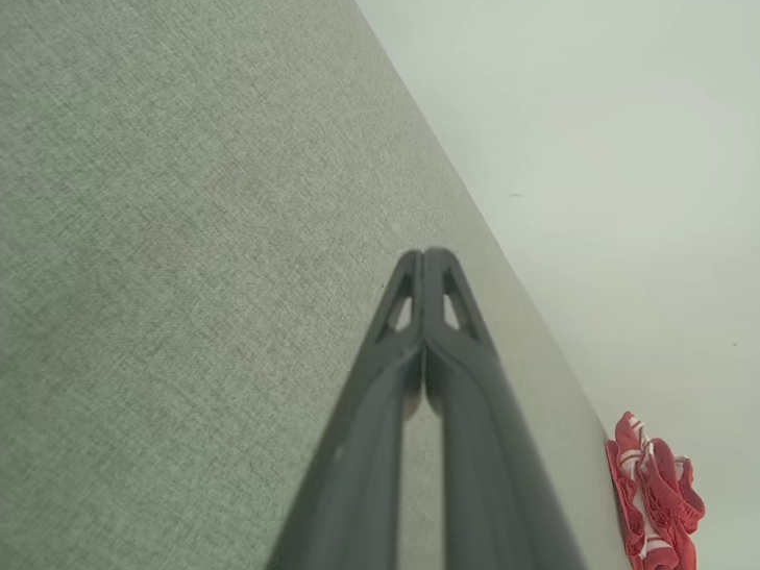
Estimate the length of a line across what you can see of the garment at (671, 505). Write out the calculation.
Physical span ≈ 9.7 cm
Endpoints: (621, 515), (700, 500)
Apparent span = √((700 - 621)² + (515 - 500)²) = 80 px
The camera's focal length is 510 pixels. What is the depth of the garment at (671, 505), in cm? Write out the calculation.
Depth = focal length × physical span / apparent span = 510 × 9.7 / 80 = 61.8 cm
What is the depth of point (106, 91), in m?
0.190
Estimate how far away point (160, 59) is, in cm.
21.9
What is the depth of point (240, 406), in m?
0.197
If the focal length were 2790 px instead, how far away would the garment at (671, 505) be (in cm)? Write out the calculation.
Depth = focal length × physical span / apparent span = 2790 × 9.7 / 80 = 338.3 cm
